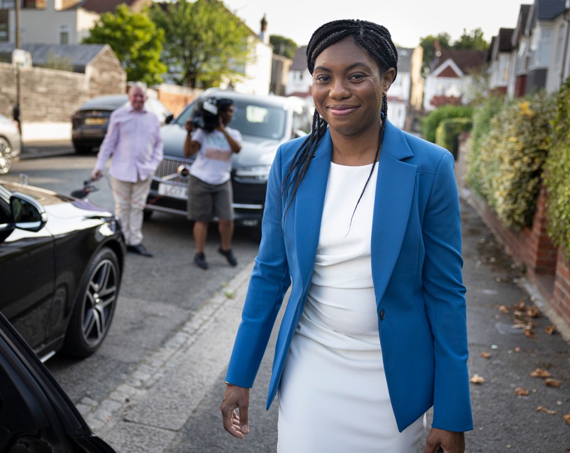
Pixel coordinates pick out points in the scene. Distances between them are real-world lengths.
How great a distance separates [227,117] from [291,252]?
5.72m

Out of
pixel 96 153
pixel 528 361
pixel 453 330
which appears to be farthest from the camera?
pixel 96 153

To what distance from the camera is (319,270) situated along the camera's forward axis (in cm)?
197

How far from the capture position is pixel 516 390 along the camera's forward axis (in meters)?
4.46

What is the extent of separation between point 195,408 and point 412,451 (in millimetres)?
2333

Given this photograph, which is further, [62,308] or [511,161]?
[511,161]

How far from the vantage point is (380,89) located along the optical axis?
6.38 feet

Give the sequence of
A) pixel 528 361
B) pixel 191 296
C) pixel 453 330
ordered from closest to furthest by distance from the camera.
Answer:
pixel 453 330 < pixel 528 361 < pixel 191 296

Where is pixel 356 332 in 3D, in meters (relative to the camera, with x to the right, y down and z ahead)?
(0.21, 0.31, 1.93)

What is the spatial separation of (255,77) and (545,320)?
187ft

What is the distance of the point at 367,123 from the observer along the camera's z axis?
1.95 m

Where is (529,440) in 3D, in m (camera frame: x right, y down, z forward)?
(1.42, 1.24, 3.79)

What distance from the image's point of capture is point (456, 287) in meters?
1.94

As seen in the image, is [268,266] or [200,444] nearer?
[268,266]

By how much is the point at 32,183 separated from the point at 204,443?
34.7 ft

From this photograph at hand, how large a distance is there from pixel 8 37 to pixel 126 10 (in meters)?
14.2

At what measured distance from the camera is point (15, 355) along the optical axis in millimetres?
1764

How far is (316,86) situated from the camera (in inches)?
78.6

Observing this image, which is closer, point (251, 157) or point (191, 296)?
point (191, 296)

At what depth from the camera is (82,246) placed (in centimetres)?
439

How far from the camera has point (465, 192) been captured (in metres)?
15.9

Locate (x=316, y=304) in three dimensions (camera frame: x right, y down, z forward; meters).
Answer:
(0.10, 0.24, 2.00)

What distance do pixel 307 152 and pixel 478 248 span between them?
7920 millimetres
